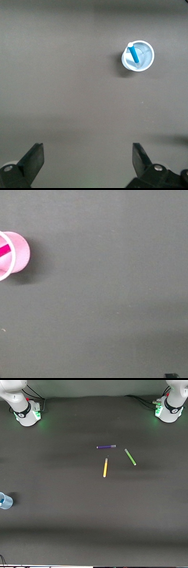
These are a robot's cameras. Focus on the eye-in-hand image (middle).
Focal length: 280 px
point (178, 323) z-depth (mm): 559
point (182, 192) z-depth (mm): 518
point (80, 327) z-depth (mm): 575
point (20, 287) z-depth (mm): 569
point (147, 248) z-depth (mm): 539
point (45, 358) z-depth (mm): 591
